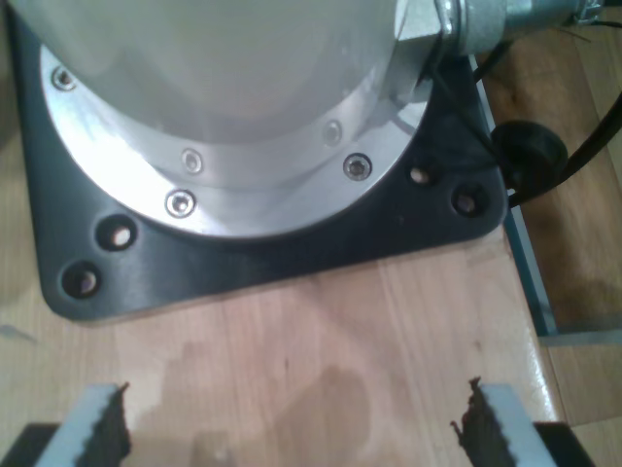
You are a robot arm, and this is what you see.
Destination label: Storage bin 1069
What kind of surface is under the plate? A light wooden surface
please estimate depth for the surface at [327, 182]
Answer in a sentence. Seen from the camera, the surface at [327, 182] lies at a depth of 17.5 cm.
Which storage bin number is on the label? The label gives storage bin 1069.
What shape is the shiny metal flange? The shiny metal flange is round.
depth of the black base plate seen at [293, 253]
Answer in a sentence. The image puts the black base plate seen at [293, 253] at a depth of 18.2 cm.
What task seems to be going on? No clear task; the gripper is open and empty
